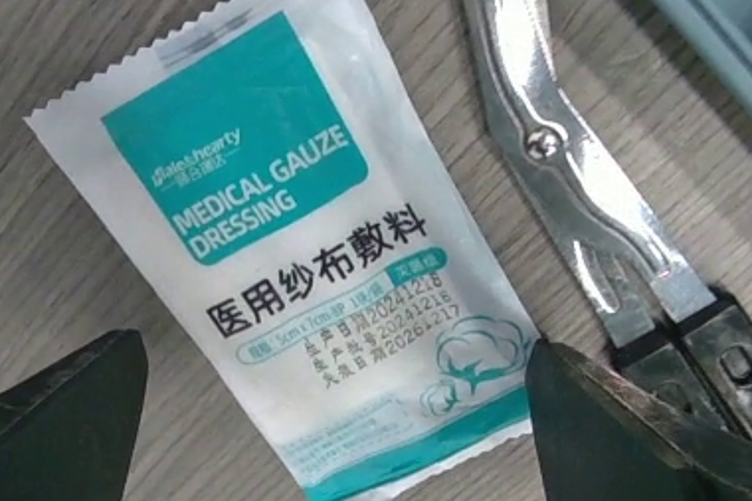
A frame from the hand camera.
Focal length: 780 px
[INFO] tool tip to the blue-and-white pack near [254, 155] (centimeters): 4
